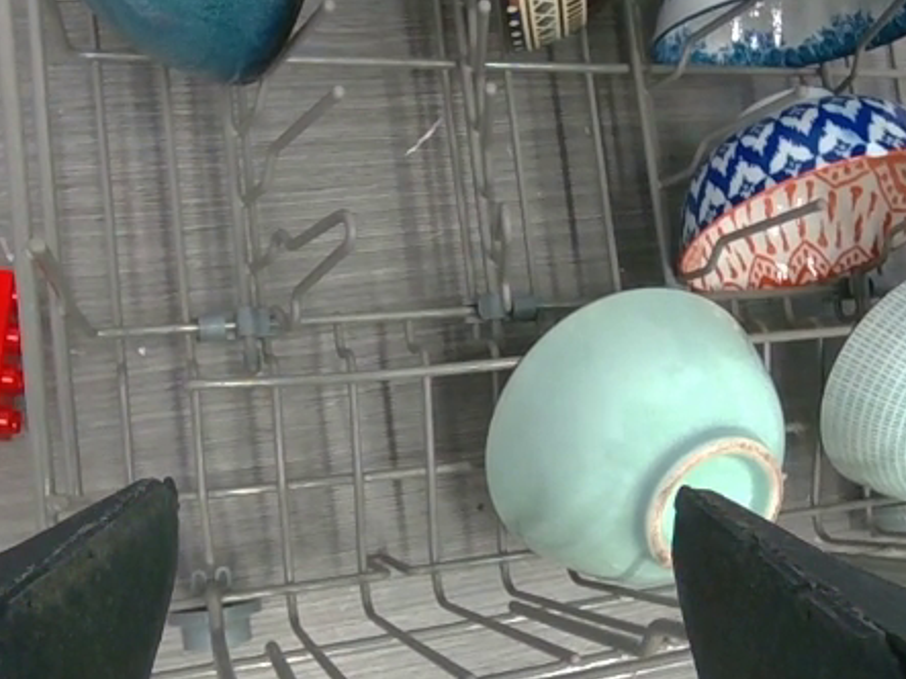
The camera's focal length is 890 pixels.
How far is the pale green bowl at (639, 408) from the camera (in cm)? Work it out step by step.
Physical size: about 11.0 cm
Opposite edges: (504, 523), (760, 359)
Size in pixels = sqrt((760 - 504)^2 + (523 - 359)^2) = 304 px
Distance from the camera = focal length * physical size / size in pixels = 890 * 11.0 / 304 = 32.2 cm
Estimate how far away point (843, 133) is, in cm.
32.4
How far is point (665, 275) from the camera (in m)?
0.413
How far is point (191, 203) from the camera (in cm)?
38.0
